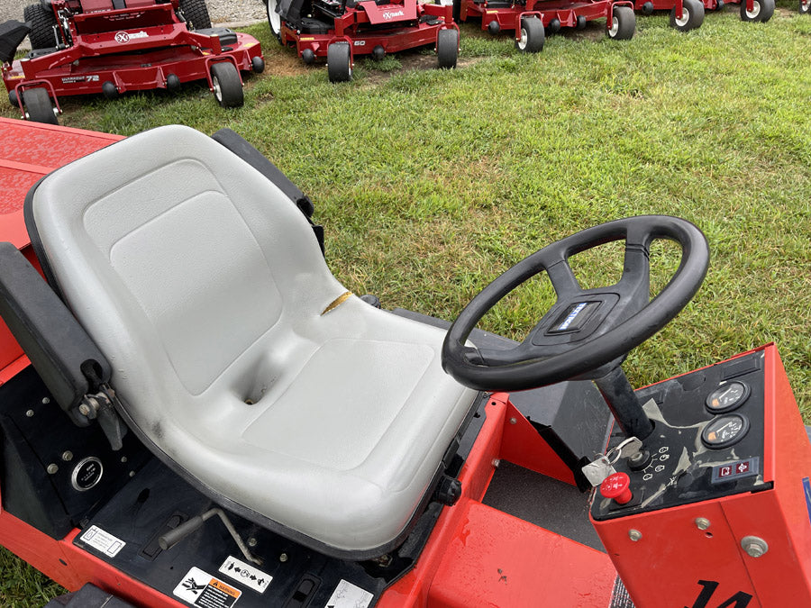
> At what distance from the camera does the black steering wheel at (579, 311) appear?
Around 1.12 metres
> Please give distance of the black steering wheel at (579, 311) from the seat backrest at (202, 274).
Around 0.60 metres
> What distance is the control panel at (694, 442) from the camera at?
Around 1.11 metres
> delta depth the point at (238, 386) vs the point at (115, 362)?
Around 0.22 metres
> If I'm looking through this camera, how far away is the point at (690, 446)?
Around 1.11 metres
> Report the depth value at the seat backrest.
Around 1.38 metres
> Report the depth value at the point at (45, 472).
Around 1.31 metres
